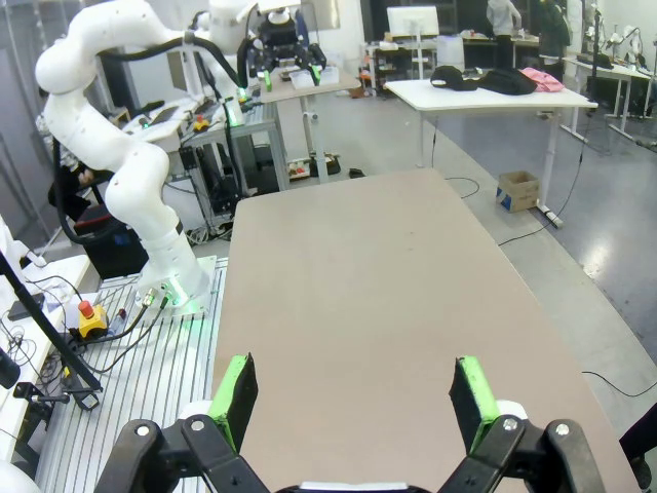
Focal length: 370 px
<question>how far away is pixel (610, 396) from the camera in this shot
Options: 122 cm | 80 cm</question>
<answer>122 cm</answer>
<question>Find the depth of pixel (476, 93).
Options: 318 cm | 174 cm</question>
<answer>174 cm</answer>
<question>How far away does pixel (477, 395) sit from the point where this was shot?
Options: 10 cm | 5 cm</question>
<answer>10 cm</answer>
